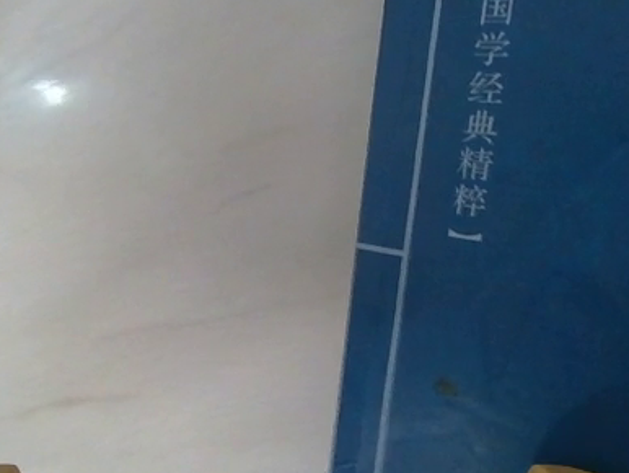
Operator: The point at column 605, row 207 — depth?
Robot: 8.4 cm
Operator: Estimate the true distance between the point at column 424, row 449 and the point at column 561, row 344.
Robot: 2.5 cm
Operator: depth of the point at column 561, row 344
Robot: 8.6 cm
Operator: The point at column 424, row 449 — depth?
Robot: 9.6 cm
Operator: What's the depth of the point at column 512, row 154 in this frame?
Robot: 8.8 cm
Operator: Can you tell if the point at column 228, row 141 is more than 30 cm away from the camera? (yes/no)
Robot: no
